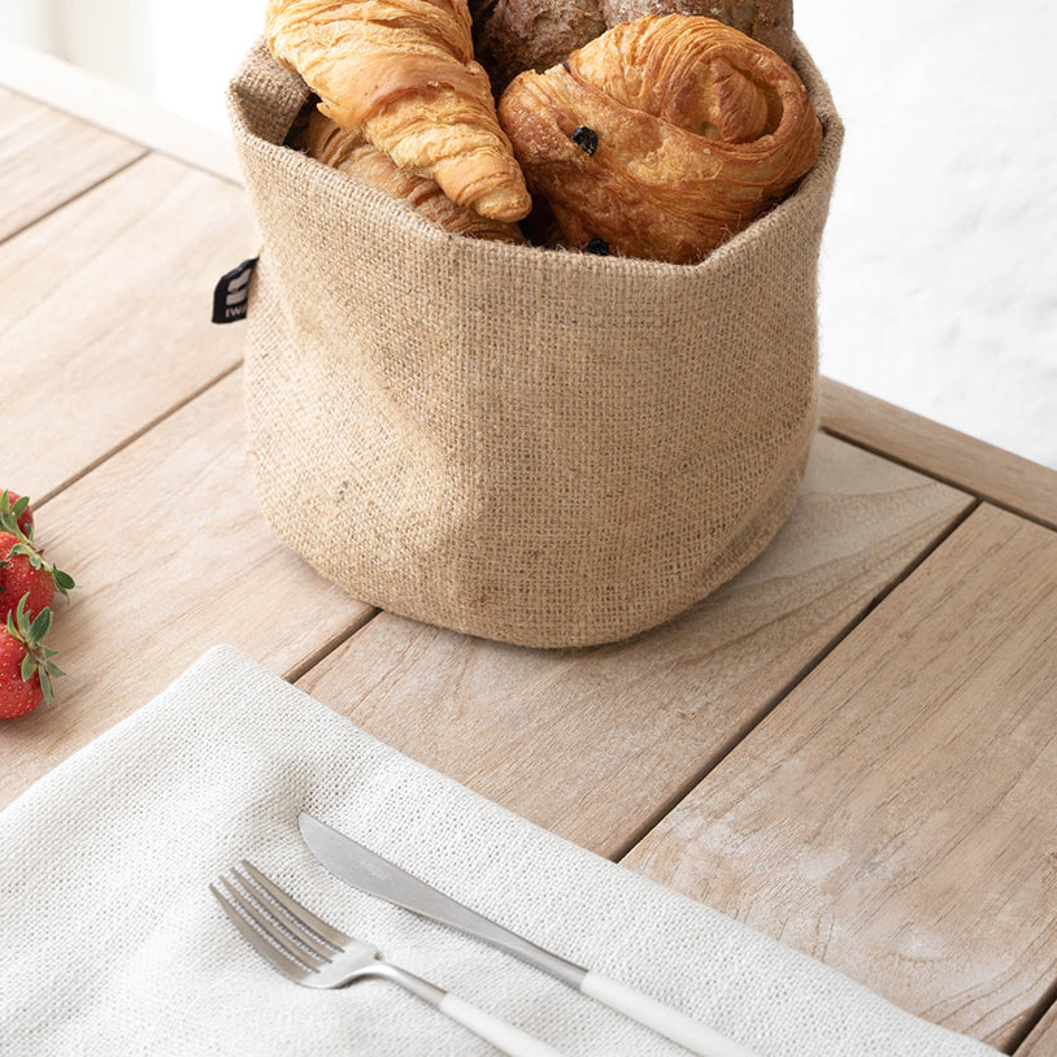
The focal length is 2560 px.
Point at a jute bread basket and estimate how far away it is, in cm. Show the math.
Position in the image: (518, 397)
Endpoints: (249, 335), (805, 461)
Size in the image = √((805 − 249)² + (461 − 335)²) = 570 px
True size ≈ 18.4 cm
Distance from the camera = focal length × true size / size in the image = 2560 × 18.4 / 570 = 82.6 cm
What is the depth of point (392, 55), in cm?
80.3
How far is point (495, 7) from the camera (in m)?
0.863
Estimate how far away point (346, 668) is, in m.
0.841
